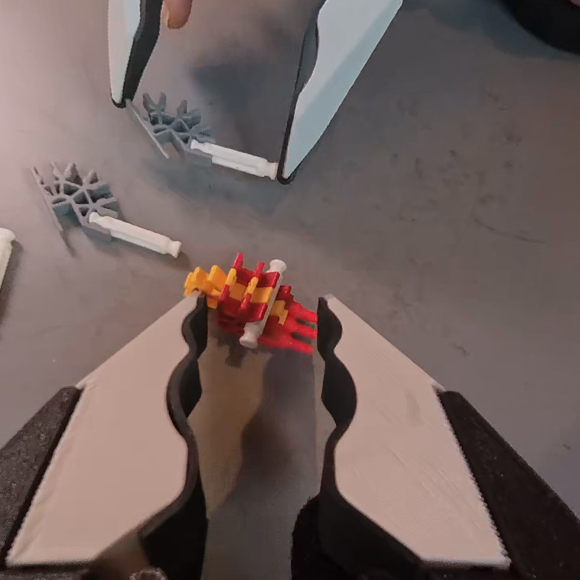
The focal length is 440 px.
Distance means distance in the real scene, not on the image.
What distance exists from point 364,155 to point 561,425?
14.3 cm

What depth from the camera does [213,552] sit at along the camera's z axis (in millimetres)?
127

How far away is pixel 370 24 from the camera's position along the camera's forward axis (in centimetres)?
15.3

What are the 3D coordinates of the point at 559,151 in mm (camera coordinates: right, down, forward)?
(139, -68, 248)

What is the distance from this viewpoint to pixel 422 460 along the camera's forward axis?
0.250 ft

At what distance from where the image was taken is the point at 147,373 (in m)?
0.095

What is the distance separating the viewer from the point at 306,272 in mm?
179

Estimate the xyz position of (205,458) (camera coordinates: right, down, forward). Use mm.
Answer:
(-29, 57, 138)

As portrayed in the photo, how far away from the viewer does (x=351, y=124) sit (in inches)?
8.64

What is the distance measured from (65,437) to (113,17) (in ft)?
0.468

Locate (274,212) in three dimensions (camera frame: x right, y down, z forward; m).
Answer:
(-0.007, -0.030, 0.188)

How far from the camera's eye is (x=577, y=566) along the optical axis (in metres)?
0.060

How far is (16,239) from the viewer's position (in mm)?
155

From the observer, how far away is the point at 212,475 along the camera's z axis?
0.137 metres
